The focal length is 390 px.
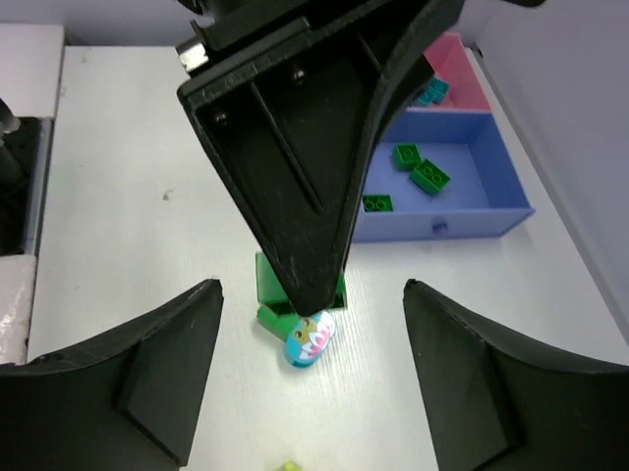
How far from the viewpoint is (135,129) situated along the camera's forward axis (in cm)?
52.7

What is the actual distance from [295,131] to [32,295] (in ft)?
1.368

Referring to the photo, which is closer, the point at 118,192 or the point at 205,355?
the point at 205,355

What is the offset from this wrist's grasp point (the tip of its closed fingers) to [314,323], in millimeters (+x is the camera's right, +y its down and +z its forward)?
(4, 74, 260)

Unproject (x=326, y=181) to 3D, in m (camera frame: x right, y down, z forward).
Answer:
(0.005, -0.018, 0.130)

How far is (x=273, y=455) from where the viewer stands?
374 millimetres

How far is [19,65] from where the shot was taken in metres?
0.540

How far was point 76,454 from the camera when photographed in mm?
65

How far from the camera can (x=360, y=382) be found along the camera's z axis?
419mm

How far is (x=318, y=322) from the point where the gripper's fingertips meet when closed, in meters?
0.271

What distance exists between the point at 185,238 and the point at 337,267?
1.218 ft

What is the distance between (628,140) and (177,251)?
59.4cm

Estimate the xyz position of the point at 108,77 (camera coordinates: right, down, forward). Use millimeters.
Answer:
(-297, -230, 562)

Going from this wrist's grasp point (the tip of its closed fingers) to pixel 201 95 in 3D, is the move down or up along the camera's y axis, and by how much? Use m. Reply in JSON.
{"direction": "up", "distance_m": 0.064}

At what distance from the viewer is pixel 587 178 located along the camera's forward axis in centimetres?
56.4

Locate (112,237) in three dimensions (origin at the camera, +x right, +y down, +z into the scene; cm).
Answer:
(-23.3, 0.5, 45.1)

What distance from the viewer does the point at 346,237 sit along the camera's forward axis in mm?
129

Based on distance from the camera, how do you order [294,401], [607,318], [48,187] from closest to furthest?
[294,401] < [48,187] < [607,318]

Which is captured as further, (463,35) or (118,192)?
(463,35)

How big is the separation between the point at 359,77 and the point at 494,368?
0.097 meters

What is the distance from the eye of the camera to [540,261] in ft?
1.737

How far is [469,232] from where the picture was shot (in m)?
0.508

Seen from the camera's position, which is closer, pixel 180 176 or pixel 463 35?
pixel 180 176

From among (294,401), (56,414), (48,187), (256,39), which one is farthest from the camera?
(48,187)

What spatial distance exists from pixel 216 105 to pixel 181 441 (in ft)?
0.327

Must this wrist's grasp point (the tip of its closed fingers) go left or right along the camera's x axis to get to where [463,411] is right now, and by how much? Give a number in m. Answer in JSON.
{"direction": "right", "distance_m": 0.035}

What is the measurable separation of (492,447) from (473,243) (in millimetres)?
489
